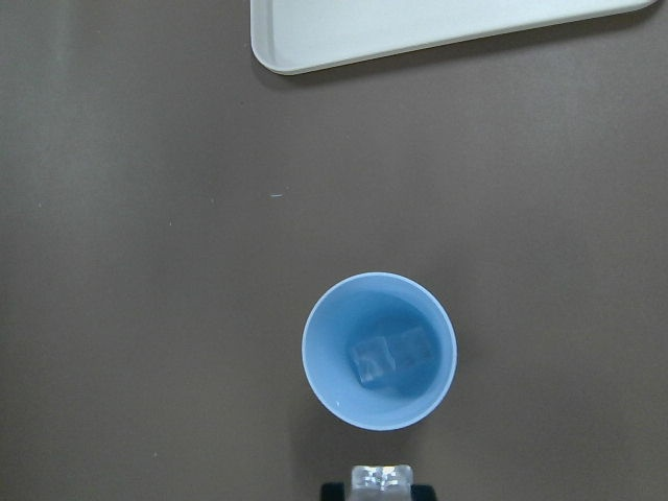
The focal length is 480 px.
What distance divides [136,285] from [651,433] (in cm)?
35.6

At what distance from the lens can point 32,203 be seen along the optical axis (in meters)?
0.411

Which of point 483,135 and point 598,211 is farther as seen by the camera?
point 483,135

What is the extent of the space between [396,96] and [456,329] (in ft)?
0.573

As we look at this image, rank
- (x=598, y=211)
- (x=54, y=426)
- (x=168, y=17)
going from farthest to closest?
1. (x=168, y=17)
2. (x=54, y=426)
3. (x=598, y=211)

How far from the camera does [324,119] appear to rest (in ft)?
1.205

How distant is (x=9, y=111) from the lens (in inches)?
17.34

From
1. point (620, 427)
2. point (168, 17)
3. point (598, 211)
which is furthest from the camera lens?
point (168, 17)

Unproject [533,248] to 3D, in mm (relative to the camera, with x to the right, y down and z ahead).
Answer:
(128, 0, 312)

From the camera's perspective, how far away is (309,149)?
364mm

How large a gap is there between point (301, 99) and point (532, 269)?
211mm

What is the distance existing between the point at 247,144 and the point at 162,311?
14.3 centimetres

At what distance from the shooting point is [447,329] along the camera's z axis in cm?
24.3

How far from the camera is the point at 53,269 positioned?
391mm

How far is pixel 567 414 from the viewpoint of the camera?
11.28 inches

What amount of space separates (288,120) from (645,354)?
287 mm

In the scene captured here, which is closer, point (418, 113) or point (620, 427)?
point (620, 427)

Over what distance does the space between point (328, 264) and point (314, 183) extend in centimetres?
6.3

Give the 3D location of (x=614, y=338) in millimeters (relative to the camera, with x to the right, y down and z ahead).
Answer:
(168, 54, 290)

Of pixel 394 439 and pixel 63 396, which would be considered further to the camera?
pixel 63 396

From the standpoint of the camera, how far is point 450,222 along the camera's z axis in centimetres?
32.8

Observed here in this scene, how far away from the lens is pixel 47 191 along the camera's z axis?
1.347ft

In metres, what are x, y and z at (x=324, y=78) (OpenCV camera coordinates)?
(-0.009, -0.132, 0.375)
